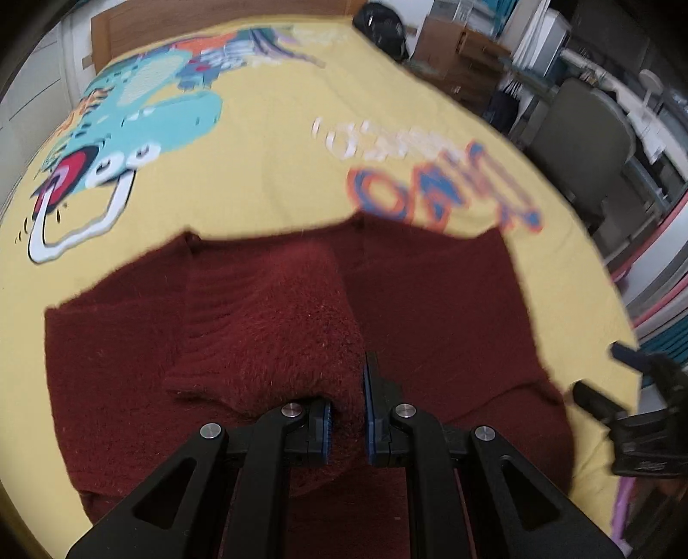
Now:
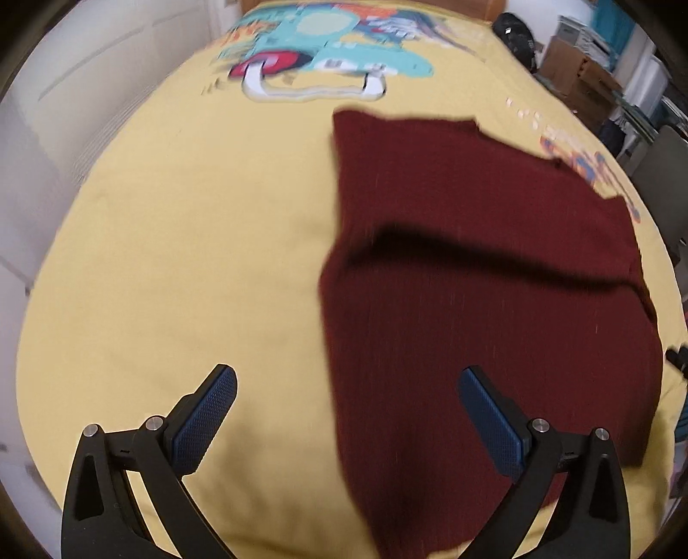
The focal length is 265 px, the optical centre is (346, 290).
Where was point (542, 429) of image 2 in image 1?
on the gripper
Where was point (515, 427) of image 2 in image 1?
on the gripper
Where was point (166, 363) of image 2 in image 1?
out of view
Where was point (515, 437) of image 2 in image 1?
on the gripper
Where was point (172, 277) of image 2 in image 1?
out of view
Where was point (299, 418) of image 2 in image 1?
out of view
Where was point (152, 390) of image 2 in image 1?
out of view
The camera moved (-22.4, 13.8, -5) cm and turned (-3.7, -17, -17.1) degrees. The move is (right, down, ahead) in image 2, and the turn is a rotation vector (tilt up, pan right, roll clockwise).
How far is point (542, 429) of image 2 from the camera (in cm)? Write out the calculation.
Match in image 1: it moves with the camera, so can't triangulate
Depth by eye ≈ 5.9 cm
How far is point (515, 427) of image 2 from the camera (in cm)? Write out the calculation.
Match in image 1: it moves with the camera, so can't triangulate
Depth by eye ≈ 6.3 cm
